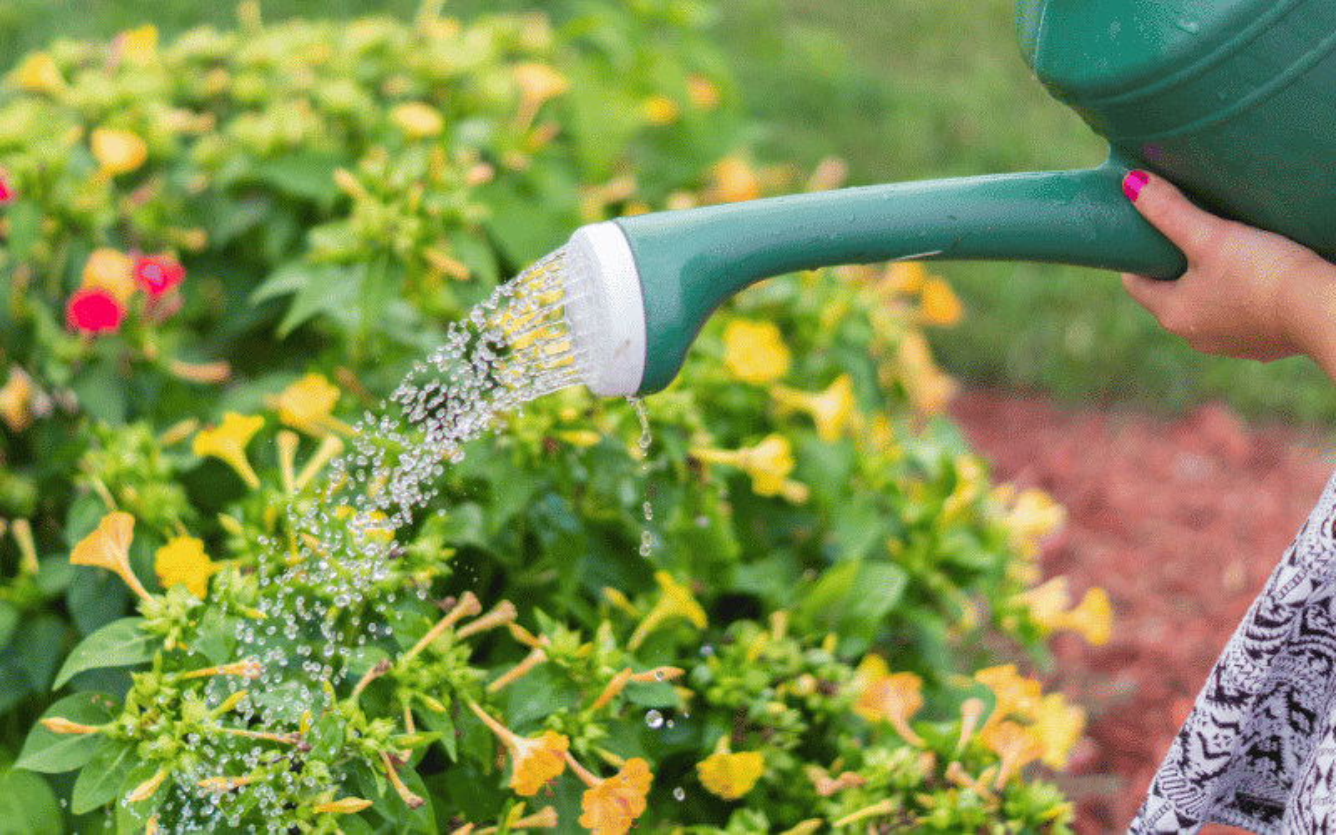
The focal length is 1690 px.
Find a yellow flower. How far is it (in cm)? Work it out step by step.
Location: (762, 466)
Endpoints: (692, 448), (807, 490)
Apparent size = √((807 - 692)² + (490 - 448)²) = 122 px
Physical size ≈ 7.2 cm
Distance = focal length × physical size / apparent size = 1690 × 7.2 / 122 = 99.7 cm
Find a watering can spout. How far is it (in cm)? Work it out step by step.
Location: (839, 232)
Endpoints: (568, 318), (1124, 202)
Apparent size = √((1124 - 568)² + (318 - 202)²) = 568 px
Physical size ≈ 24.9 cm
Distance = focal length × physical size / apparent size = 1690 × 24.9 / 568 = 74.1 cm
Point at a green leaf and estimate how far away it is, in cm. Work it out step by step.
Location: (313, 291)
Endpoints: (251, 303), (363, 279)
Apparent size = √((363 - 251)² + (303 - 279)²) = 115 px
Physical size ≈ 7.0 cm
Distance = focal length × physical size / apparent size = 1690 × 7.0 / 115 = 102.9 cm
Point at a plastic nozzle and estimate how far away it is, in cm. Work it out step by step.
Location: (605, 309)
Endpoints: (593, 224), (615, 396)
Apparent size = √((615 - 593)² + (396 - 224)²) = 173 px
Physical size ≈ 7.4 cm
Distance = focal length × physical size / apparent size = 1690 × 7.4 / 173 = 72.3 cm
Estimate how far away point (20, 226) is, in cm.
106.8
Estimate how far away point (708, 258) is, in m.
0.729
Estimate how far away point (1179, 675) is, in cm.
132.9
